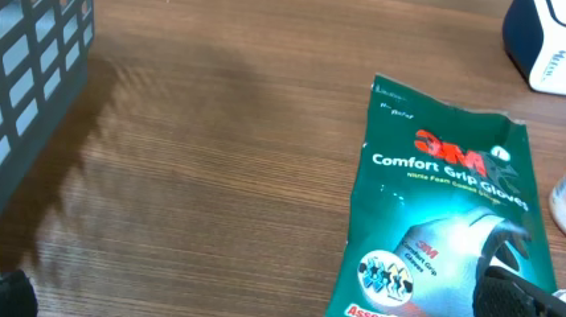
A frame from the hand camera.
If I'm looking through this camera, how far away is the point at <374, 186>? Answer in meters. Number only.
0.301
how far the point at <209, 262> from the point at <520, 89>
Answer in meters. Number only.
0.375
What's the range from the camera to the point at <324, 28>? Answer in meters. Number only.
0.497
camera to the point at <382, 245> distance pls
Answer in meters. Number only.
0.263
